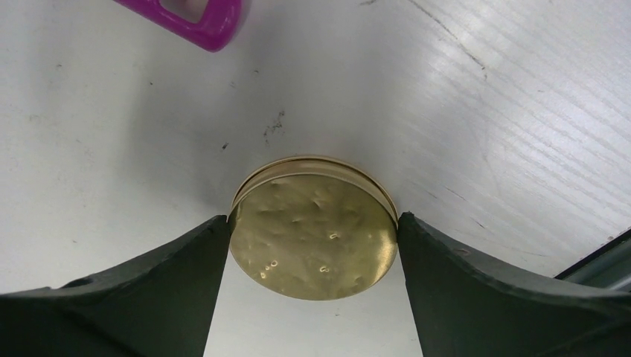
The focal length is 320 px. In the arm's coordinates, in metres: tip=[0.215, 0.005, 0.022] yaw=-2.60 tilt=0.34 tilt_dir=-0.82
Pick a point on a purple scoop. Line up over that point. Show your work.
Purple scoop: at (209, 33)
Where the gripper would land: (313, 219)
Gap right in the picture ≈ -0.034 m
Gap up in the picture ≈ 0.080 m
Picture right, in the arm's axes = (cos(yaw), sin(yaw)) = (cos(-2.60), sin(-2.60)) = (-0.857, -0.516)
Picture up, in the arm's axes = (-sin(yaw), cos(yaw)) = (0.516, -0.857)
Move = gap right * picture right + gap up * picture up = -0.034 * (-0.857, -0.516) + 0.080 * (0.516, -0.857) = (0.070, -0.051) m
Goal = tip + move = (0.215, 0.005) + (0.070, -0.051) = (0.285, -0.046) m
Length of the move = sqrt(0.070^2 + (-0.051)^2) = 0.087 m
Lined up before the move (within 0.02 m)? 0.087 >= 0.02, so no
